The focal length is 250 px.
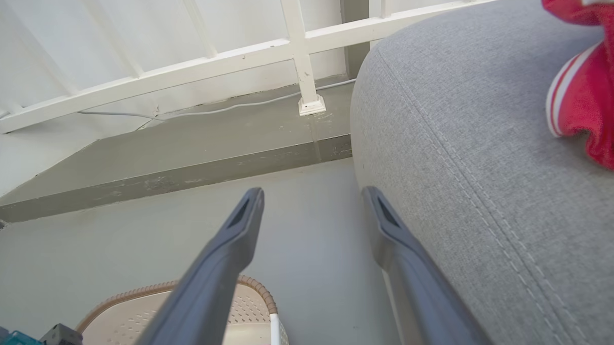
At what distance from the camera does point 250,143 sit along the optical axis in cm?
63.4

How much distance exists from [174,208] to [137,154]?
224mm

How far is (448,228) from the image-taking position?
0.151 m

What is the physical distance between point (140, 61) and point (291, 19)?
57.9 cm

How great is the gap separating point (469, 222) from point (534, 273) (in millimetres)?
37

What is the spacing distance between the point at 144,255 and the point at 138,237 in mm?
65

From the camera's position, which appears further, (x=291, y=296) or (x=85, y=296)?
(x=85, y=296)

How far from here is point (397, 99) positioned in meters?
0.233

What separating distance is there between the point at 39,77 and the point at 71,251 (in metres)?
0.509

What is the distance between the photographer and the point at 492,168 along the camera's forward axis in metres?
0.142

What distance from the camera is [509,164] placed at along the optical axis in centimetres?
13.7

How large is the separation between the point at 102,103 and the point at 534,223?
2.736ft

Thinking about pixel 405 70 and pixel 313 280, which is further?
pixel 313 280

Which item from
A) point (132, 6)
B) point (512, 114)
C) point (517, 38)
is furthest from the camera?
point (132, 6)

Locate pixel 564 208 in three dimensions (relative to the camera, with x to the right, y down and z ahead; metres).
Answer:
(0.121, 0.017, 0.112)

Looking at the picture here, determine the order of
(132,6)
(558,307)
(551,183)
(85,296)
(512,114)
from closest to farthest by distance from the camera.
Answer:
1. (558,307)
2. (551,183)
3. (512,114)
4. (85,296)
5. (132,6)

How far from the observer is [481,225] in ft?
0.438

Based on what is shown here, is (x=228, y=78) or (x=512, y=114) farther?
(x=228, y=78)

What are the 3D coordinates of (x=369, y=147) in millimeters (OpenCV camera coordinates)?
(72, -28, 281)

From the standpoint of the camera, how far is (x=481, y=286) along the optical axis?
126 millimetres

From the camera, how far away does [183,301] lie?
6.0 centimetres

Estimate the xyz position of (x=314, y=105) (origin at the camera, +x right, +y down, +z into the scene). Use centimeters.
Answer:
(2.2, -18.4, 67.6)

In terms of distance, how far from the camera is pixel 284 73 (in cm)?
84.3
